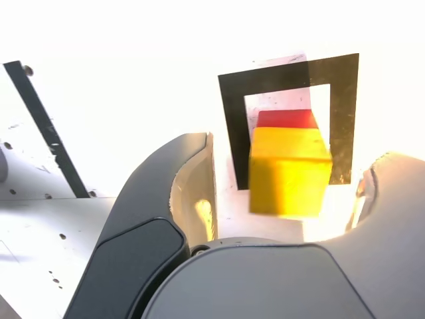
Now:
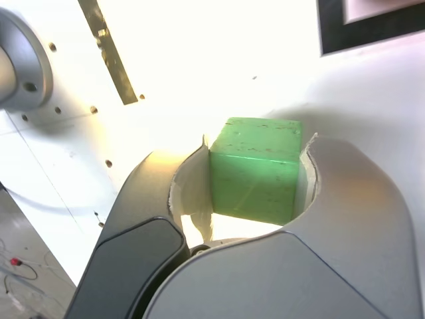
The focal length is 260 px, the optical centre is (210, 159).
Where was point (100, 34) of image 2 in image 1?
[54, 145]
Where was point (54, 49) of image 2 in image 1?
[9, 147]
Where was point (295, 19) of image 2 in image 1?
[217, 163]
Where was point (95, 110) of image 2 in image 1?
[49, 197]
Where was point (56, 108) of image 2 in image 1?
[11, 190]
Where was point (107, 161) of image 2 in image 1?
[61, 235]
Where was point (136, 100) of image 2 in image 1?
[87, 196]
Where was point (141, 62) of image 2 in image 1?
[90, 169]
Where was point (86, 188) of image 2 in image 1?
[41, 252]
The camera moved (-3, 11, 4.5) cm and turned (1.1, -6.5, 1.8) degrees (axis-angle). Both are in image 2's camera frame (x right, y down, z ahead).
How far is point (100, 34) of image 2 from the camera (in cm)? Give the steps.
In image 1: (54, 145)
Lens distortion: small
Without the rotation = (54, 145) rotated by (-1.1, 6.5, -1.8) degrees = (92, 155)
Parallax in y = 155 - 34 = 121 px
Pixels from centre = 155 - 159 = -4 px
Depth = (focal length * move down - pixels from centre * move ahead) / parallax = (260 * 11 - (-4) * 4.5) / 121 = (2860 - (-18)) / 121 = 2878 / 121 = 23.8 cm
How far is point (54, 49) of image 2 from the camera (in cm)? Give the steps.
In image 1: (9, 147)
Lens distortion: small
Without the rotation = (9, 147) rotated by (-1.1, 6.5, -1.8) degrees = (52, 158)
Parallax in y = 158 - 49 = 109 px
Pixels from centre = 158 - 159 = -1 px
Depth = (focal length * move down - pixels from centre * move ahead) / parallax = (260 * 11 - (-1) * 4.5) / 109 = (2860 - (-4.5)) / 109 = 2864.5 / 109 = 26.3 cm
